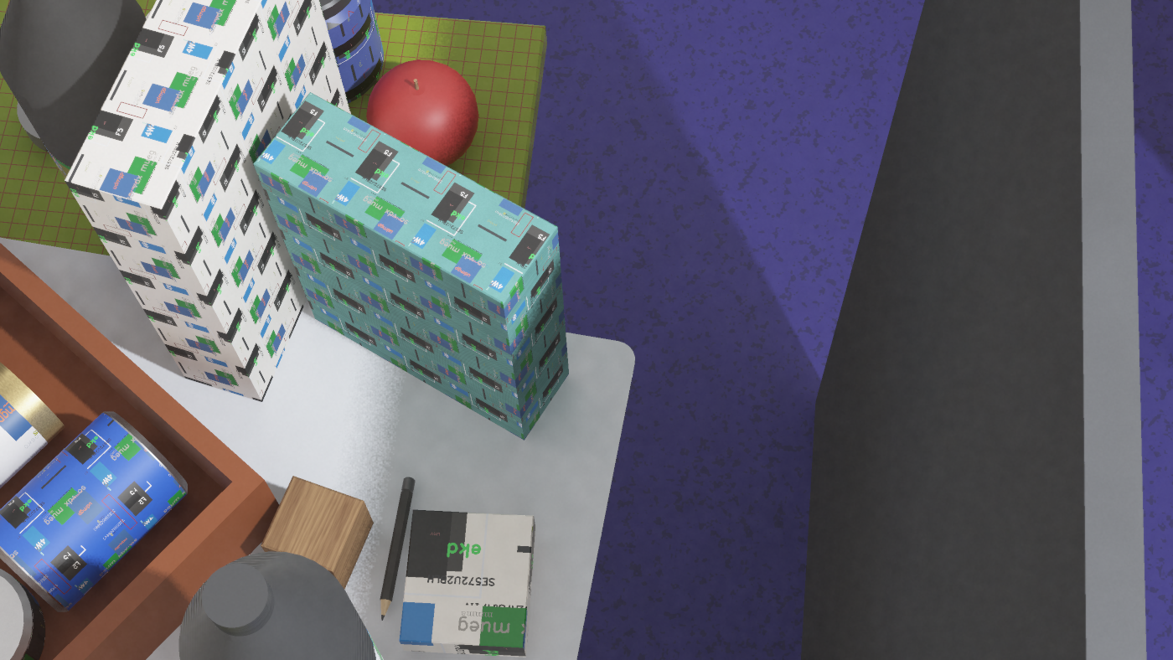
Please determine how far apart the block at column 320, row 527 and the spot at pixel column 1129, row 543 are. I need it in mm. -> 594
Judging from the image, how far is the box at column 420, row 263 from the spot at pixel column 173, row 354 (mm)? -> 243
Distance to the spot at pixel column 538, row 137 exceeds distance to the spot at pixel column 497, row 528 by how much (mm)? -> 972
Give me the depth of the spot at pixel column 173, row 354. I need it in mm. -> 1131
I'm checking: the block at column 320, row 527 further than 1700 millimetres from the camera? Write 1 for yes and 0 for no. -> 0
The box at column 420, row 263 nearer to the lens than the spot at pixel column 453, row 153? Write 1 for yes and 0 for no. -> 1
